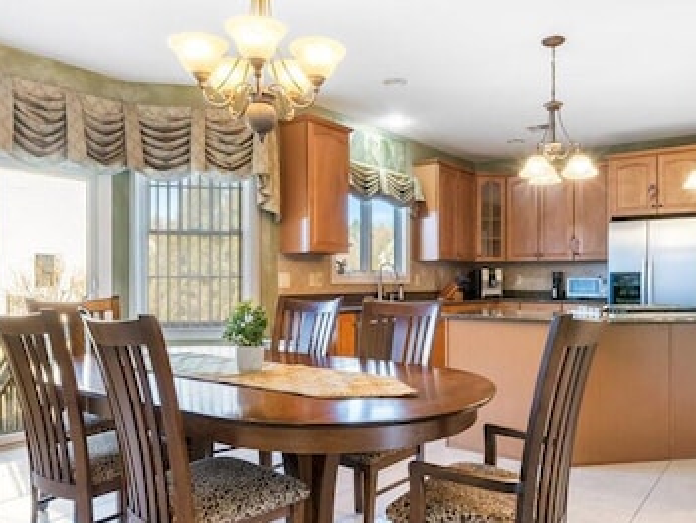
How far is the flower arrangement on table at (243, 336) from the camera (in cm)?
239.1
